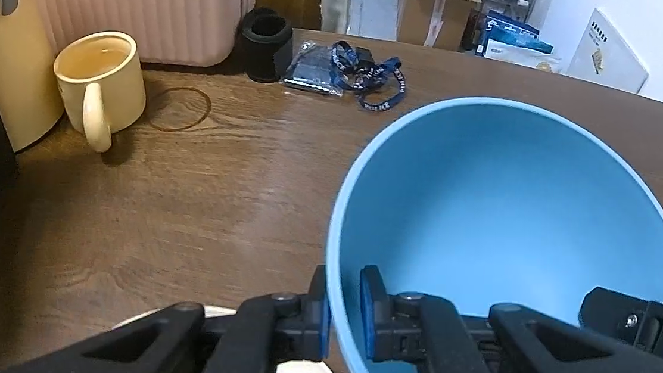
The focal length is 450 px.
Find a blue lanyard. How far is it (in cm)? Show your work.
Pixel: (355, 71)
Endpoints: (332, 68), (406, 91)
Size in the image = √((406 − 332)² + (91 − 68)²) = 77 px
Actual size ≈ 9.6 cm
Depth = focal length × actual size / size in the image = 450 × 9.6 / 77 = 56.1 cm
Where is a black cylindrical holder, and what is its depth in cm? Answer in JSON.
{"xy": [265, 37], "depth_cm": 49.0}
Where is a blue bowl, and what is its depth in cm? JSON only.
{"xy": [477, 203], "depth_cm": 20.0}
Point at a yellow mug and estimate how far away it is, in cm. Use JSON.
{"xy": [93, 109], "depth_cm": 37.2}
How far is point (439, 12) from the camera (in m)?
1.936
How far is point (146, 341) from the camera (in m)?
0.079
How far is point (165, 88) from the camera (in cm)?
50.5
